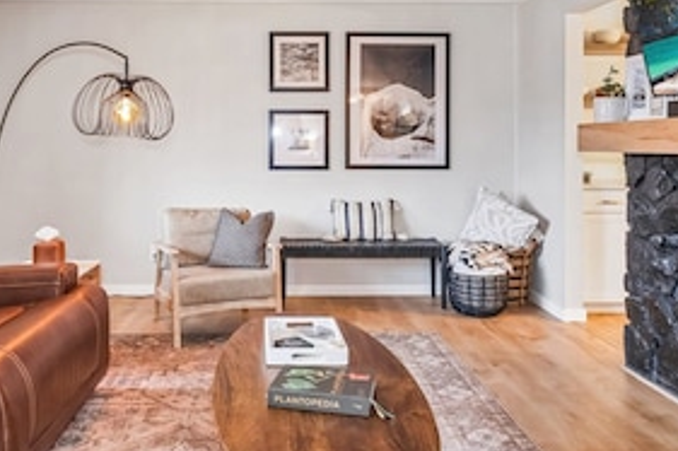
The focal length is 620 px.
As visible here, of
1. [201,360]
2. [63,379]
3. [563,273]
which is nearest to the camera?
[63,379]

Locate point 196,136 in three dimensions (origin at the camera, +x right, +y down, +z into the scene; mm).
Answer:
(-1177, -741, 4907)

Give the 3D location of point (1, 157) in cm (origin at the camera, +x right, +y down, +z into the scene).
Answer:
(-275, -56, 478)

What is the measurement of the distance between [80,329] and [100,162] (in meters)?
2.58

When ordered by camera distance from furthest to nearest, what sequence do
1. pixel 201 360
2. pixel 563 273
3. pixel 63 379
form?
pixel 563 273 > pixel 201 360 > pixel 63 379

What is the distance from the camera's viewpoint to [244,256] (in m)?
4.16

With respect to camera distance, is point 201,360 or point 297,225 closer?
point 201,360

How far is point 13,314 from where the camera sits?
258cm

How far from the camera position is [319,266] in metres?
5.11

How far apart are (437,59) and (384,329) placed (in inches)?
87.0

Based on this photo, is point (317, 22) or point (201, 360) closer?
point (201, 360)

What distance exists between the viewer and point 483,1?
16.2 feet

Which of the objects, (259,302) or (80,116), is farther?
(80,116)

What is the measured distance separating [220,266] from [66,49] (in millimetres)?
2261

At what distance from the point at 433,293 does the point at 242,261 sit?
1720 mm

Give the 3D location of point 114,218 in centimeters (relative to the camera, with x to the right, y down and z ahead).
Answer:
(-184, -8, 494)

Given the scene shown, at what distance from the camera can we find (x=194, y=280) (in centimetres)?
379

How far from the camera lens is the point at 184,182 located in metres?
4.96

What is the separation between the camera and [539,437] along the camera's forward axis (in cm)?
284

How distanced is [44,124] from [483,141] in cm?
358

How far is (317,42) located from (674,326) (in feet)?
10.2

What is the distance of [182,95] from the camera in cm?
484

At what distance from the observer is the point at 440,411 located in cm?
304
